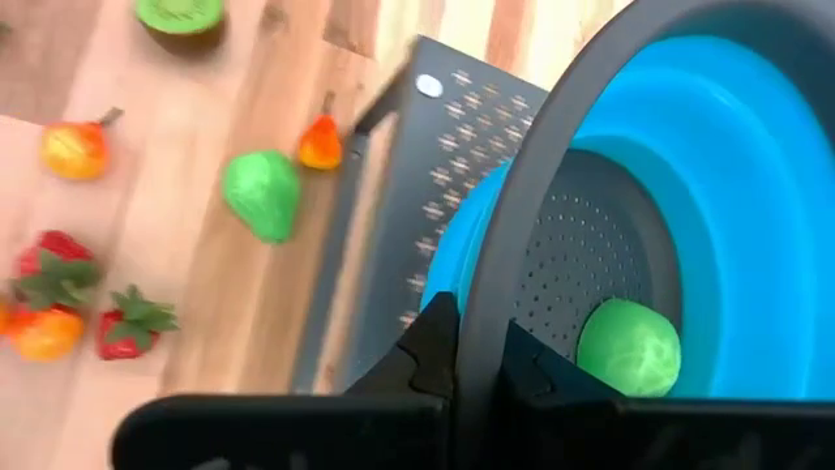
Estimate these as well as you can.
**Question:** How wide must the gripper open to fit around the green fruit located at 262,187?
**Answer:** Around 4.6 cm, I'd say.

